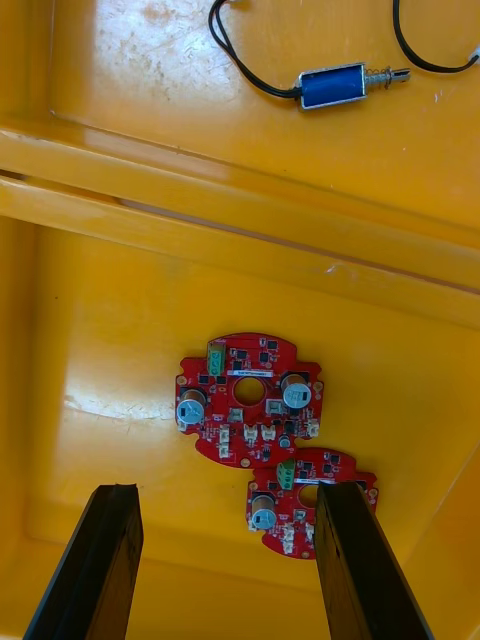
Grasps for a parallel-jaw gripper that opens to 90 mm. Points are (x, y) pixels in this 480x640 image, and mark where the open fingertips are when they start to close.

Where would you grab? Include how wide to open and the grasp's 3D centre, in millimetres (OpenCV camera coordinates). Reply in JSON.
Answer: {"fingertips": [[260, 469], [300, 357]], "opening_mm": 90, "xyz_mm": [32, 68, 252]}

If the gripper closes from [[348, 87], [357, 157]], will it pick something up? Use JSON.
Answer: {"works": false, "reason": "finger_hits_object"}

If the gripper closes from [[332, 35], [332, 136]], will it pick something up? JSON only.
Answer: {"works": true}

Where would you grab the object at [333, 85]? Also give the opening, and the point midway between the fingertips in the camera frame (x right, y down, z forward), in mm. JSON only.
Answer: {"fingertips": [[322, 134], [326, 40]], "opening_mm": 40, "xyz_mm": [45, -106, 186]}

